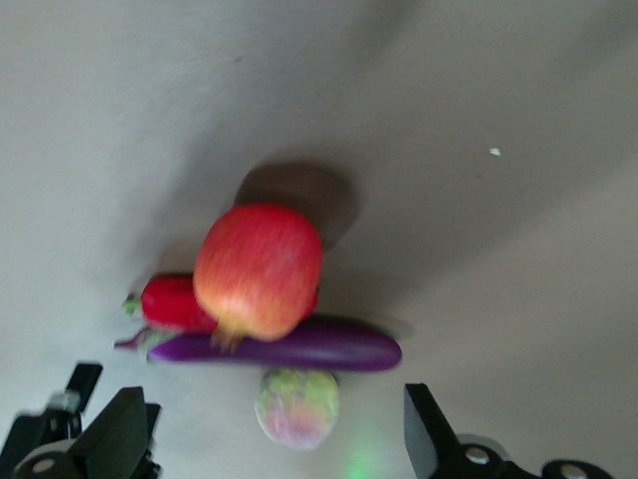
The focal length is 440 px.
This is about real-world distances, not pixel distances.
Q: distance between pixel (x=70, y=287) and pixel (x=561, y=178)? Looks like 0.379 m.
What's the distance to pixel (x=119, y=67) from the camera position? It's roughly 0.221 m from the lens.
Judging from the image, how far is pixel (x=229, y=154) from pixel (x=119, y=111)? It comes to 0.065 m.
Please estimate how far pixel (x=621, y=195) lies from pixel (x=28, y=207). It's about 0.379 m.
